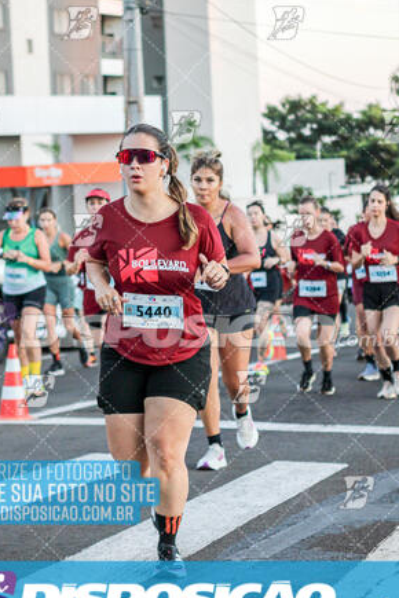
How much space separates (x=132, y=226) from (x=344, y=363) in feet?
32.5

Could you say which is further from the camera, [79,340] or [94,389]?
[79,340]

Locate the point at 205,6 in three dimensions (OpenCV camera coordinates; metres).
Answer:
(0.31, -14.37, 55.73)

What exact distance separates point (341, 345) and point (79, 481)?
983 centimetres

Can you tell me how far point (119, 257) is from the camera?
508 centimetres

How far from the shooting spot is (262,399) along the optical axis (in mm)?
11222

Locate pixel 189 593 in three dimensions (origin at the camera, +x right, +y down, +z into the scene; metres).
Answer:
(-0.04, 1.23, 4.85)

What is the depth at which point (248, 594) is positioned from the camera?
15.8ft

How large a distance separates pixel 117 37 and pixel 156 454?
2058 inches

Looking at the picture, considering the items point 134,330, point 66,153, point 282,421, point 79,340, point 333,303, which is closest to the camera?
point 134,330

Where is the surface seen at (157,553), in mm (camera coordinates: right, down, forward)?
(-198, 1197, 5441)

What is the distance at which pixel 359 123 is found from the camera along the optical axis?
211 ft

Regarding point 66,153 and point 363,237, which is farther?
point 66,153

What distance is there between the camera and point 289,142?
66059 millimetres

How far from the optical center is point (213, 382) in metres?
7.36

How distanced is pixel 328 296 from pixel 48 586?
6998mm

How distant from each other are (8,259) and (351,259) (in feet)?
11.8

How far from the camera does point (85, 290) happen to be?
1156 centimetres

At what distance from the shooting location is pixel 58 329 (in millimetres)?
15916

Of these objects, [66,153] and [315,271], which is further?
[66,153]

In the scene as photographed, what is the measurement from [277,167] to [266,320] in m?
42.1

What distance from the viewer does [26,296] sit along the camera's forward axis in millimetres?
12297

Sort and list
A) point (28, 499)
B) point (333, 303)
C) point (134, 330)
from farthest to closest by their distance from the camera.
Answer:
point (333, 303) > point (28, 499) > point (134, 330)
